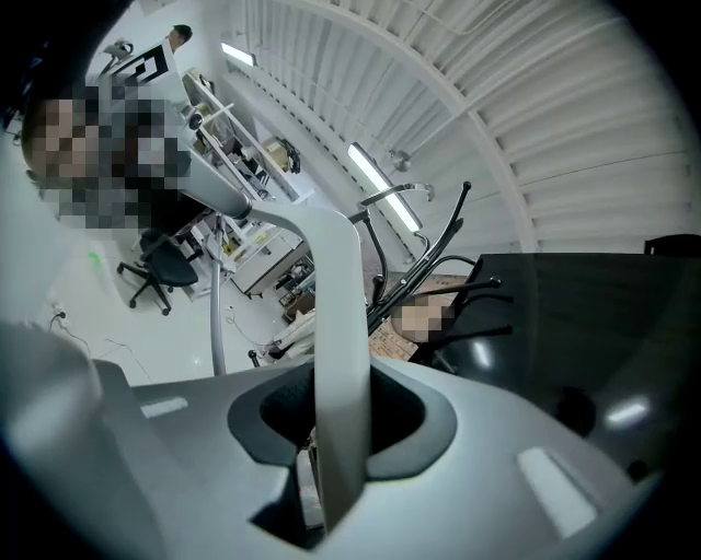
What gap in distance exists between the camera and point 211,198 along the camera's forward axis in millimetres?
95

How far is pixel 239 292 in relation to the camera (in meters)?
2.93

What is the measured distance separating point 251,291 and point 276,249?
1.04m

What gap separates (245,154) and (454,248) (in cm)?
297.9

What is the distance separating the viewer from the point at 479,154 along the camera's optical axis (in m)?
0.95

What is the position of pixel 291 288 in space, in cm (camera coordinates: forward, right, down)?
(497.7, -170.1, 36.9)

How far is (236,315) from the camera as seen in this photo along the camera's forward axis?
226.2 cm

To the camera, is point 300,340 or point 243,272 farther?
point 243,272

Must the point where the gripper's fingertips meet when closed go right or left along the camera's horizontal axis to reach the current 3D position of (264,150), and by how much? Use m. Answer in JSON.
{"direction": "left", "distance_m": 1.005}

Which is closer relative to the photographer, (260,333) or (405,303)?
(405,303)

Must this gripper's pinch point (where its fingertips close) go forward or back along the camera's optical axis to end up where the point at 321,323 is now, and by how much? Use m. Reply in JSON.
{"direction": "back", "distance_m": 0.019}

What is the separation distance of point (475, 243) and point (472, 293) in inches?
69.64

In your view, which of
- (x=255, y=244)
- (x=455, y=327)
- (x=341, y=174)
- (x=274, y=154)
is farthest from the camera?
(x=341, y=174)

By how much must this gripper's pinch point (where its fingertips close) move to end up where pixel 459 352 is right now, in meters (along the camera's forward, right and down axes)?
(0.158, 0.222, 0.093)

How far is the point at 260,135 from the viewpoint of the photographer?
2.83m

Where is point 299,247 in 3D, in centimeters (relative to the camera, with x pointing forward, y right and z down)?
(339.8, -99.8, -60.6)

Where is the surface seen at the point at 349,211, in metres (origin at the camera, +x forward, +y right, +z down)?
(2.542, 0.050, -1.036)

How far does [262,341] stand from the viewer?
2342 millimetres

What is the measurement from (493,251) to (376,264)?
2440mm

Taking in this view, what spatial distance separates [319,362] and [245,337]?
2575mm

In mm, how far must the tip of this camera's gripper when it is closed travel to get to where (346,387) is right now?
31

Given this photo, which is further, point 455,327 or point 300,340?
point 300,340

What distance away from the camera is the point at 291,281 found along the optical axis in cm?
497.5

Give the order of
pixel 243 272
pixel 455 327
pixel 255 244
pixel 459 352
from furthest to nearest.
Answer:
pixel 243 272
pixel 255 244
pixel 455 327
pixel 459 352

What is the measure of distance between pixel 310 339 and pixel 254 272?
1946 millimetres

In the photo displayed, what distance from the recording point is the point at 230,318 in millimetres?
2079

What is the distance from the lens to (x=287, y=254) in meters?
3.21
